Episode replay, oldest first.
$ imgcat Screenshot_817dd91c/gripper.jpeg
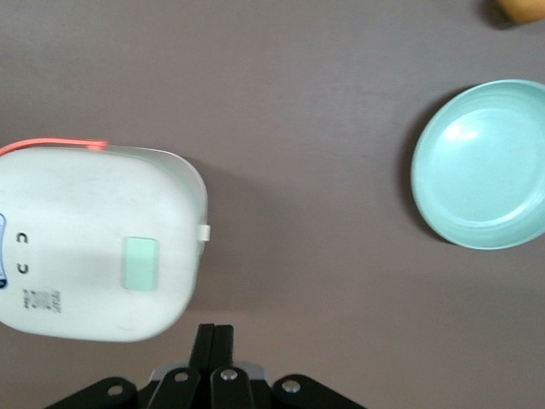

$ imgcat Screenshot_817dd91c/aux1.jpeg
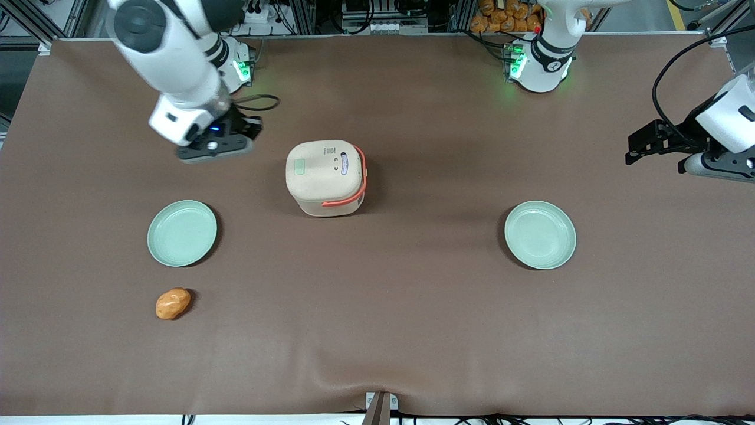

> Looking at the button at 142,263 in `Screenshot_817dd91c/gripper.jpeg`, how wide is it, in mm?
26 mm
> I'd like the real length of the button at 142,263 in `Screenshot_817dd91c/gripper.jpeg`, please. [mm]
43 mm
